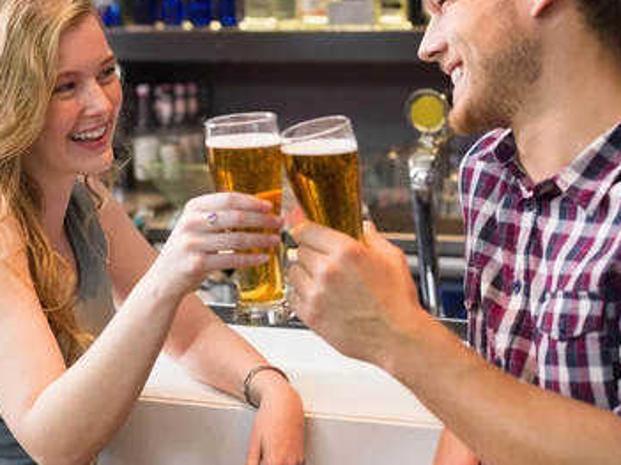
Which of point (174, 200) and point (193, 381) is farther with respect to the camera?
point (174, 200)

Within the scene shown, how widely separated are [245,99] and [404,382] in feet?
10.8

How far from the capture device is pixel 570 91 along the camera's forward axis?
136cm

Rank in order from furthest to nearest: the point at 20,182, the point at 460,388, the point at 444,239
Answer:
the point at 444,239 > the point at 20,182 > the point at 460,388

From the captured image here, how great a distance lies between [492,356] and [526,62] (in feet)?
1.00

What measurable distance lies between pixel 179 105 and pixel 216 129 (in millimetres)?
3001

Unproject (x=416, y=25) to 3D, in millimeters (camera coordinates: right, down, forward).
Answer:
(302, -589, 3860)

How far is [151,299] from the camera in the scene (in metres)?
1.38

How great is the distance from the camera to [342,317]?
3.89 ft

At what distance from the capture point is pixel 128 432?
166 cm

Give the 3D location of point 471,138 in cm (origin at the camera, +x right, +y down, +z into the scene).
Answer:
(49, -29, 414)

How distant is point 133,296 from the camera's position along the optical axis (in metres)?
1.40

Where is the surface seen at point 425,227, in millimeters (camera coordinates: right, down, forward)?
(194, -9, 2291)

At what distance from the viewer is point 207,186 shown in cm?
411

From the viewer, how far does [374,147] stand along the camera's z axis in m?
4.28

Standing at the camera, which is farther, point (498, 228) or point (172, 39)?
point (172, 39)

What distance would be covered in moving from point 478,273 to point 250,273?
25cm

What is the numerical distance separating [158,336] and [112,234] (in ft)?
1.71

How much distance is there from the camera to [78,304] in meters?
1.75

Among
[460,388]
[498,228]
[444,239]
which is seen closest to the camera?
[460,388]

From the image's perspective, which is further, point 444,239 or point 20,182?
point 444,239

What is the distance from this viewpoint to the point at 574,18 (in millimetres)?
1338

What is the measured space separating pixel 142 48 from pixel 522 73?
2.79m
